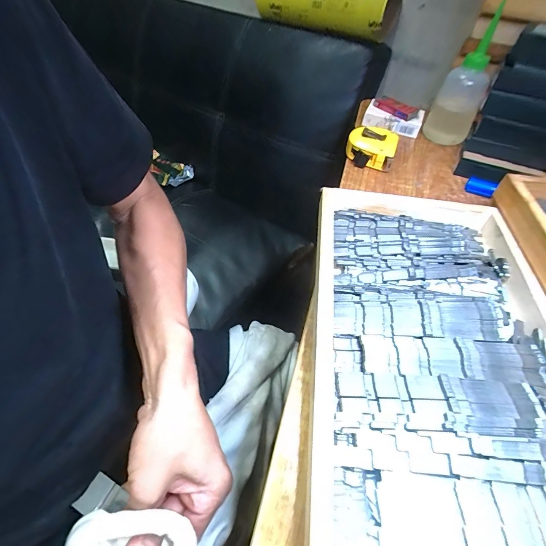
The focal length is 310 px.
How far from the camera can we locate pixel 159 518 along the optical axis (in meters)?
0.232

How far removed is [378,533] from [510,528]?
0.078 metres

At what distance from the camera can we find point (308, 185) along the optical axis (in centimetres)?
85.5

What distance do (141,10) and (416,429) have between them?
148.2 centimetres

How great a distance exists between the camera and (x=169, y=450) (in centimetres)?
23.4

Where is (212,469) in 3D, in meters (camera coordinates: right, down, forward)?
(-0.048, 0.156, 0.248)

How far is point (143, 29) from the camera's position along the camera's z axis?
3.611 feet

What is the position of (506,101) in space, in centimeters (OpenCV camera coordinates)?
(31.6, -23.2, 42.3)

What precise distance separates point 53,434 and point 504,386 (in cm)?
35.6

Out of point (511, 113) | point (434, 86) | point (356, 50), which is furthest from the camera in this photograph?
point (434, 86)

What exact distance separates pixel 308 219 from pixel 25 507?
762mm

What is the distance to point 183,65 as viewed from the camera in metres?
1.027

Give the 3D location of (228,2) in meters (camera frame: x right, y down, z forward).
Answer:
(-0.128, -0.774, 0.895)

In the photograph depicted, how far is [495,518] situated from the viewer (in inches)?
7.30

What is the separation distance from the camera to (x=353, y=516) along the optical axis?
0.184 metres

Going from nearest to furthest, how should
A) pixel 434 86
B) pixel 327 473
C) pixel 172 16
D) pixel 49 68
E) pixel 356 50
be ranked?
1. pixel 327 473
2. pixel 49 68
3. pixel 356 50
4. pixel 434 86
5. pixel 172 16

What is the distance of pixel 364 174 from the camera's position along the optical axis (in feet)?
1.420

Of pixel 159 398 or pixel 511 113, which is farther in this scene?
pixel 511 113

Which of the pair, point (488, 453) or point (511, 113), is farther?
point (511, 113)

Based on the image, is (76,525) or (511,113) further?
(511,113)

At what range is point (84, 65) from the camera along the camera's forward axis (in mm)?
255

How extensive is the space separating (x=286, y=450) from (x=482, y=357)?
0.543 feet

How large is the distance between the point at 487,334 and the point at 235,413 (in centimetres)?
29.3
